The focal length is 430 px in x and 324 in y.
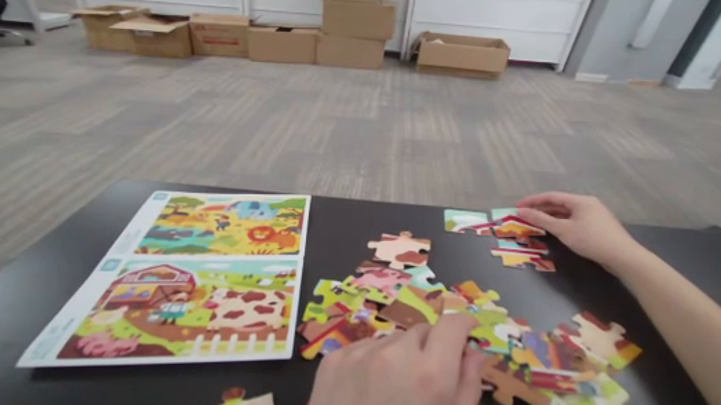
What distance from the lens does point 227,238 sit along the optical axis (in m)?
0.461

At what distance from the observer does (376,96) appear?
2.260 meters

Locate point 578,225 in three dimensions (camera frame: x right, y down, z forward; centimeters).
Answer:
(21.8, 2.8, 43.3)

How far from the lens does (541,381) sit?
0.333m

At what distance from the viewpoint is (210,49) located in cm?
269.3

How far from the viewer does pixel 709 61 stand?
2697 mm

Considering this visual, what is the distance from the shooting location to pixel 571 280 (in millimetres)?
452

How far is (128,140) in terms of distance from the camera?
1736 millimetres

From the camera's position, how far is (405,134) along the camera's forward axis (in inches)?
74.76

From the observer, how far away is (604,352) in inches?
14.54

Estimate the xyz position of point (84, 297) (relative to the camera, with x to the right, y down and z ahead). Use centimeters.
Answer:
(-22.5, 9.7, 38.9)
